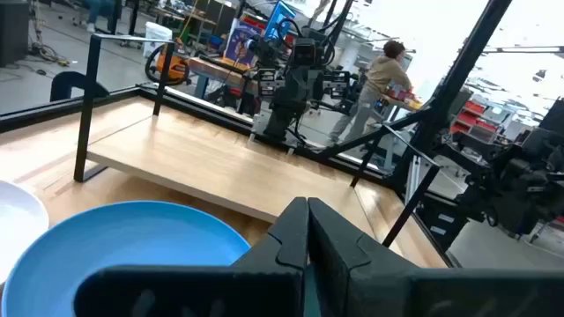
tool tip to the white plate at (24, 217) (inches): 12.6
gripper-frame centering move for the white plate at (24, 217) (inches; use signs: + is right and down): (-10.6, 3.7)
